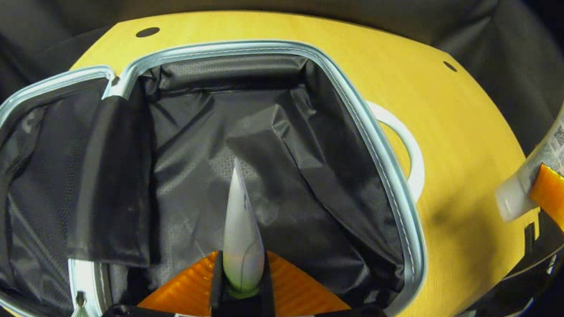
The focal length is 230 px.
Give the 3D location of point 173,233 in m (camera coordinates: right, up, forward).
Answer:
(-0.091, -0.074, 0.170)

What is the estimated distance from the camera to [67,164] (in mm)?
155

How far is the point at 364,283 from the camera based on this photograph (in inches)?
6.45

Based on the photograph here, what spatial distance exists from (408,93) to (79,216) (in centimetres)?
49.5

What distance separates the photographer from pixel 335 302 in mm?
81

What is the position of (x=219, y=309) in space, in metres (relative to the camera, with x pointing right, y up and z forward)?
(-0.023, -0.072, 0.074)

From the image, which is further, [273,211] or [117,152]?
[273,211]

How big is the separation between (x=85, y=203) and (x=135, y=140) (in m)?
0.09

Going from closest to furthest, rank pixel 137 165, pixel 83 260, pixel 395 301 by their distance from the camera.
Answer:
pixel 83 260 < pixel 395 301 < pixel 137 165

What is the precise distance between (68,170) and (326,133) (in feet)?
0.89

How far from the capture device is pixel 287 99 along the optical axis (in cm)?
26.6

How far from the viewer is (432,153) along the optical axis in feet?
0.99

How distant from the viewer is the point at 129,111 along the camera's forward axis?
17.2 cm

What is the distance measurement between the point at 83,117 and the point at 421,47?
2.792ft

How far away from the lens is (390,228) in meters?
0.16

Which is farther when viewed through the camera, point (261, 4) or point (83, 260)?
point (261, 4)

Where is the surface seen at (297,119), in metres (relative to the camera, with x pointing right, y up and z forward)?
(0.018, 0.049, 0.254)

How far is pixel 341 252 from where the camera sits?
0.599 feet

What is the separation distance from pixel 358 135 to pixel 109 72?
271 mm

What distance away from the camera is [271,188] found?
209 millimetres

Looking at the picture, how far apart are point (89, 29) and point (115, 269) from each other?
0.66 m

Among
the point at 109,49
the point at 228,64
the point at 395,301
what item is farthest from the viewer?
the point at 109,49

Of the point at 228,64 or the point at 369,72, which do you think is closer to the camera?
the point at 228,64
